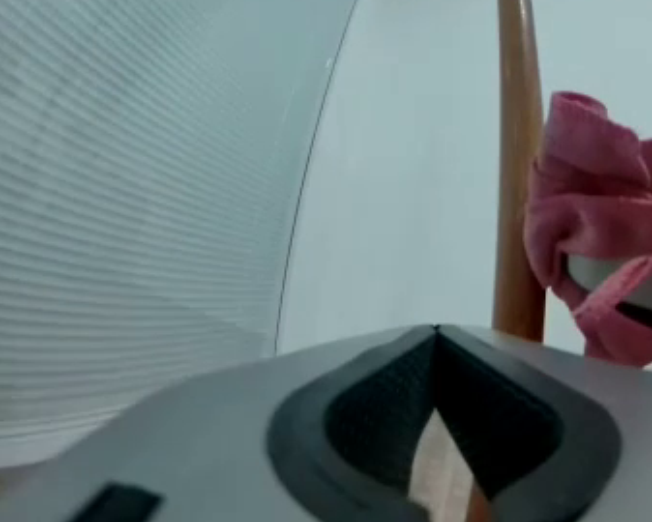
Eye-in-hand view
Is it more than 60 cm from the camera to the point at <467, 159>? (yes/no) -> yes
